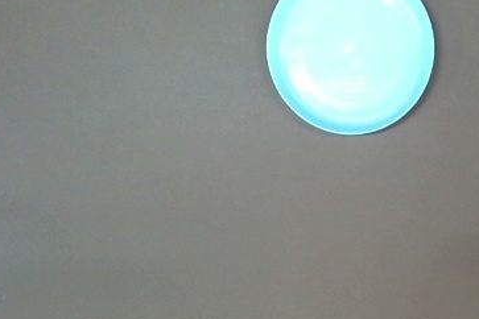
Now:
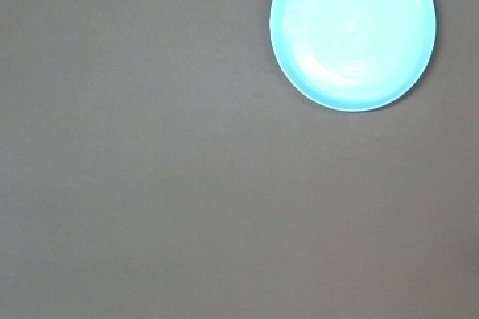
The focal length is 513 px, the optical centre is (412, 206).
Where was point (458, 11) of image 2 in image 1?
[456, 33]
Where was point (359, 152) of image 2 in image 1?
[357, 175]
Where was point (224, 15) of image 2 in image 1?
[221, 37]
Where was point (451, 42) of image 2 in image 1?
[450, 65]
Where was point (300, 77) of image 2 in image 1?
[297, 99]
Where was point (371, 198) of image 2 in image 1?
[368, 221]
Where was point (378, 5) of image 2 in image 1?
[375, 28]
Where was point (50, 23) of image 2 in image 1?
[46, 45]
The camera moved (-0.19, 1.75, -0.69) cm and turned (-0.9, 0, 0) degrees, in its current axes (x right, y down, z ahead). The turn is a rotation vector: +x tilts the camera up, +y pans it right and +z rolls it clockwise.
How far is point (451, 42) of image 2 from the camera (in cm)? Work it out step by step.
In image 1: (450, 65)
Lens distortion: small
Corrected for the turn = (450, 65) rotated by (0.9, 0, 0) degrees = (450, 56)
Parallax in y = 56 − 42 = 14 px
Pixels from centre = 56 − 206 = -150 px
Depth = (focal length × move down − pixels from centre × move ahead) / parallax = (513 × 1.75 − (-150) × (-0.69)) / 14 = (897.75 − 103.5) / 14 = 794.25 / 14 = 56.7 cm
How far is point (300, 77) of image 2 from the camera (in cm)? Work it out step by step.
In image 1: (297, 99)
Lens distortion: small
Corrected for the turn = (297, 99) rotated by (0.9, 0, 0) degrees = (297, 91)
Parallax in y = 91 − 77 = 14 px
Pixels from centre = 91 − 206 = -115 px
Depth = (focal length × move down − pixels from centre × move ahead) / parallax = (513 × 1.75 − (-115) × (-0.69)) / 14 = (897.75 − 79.35) / 14 = 818.4 / 14 = 58.5 cm
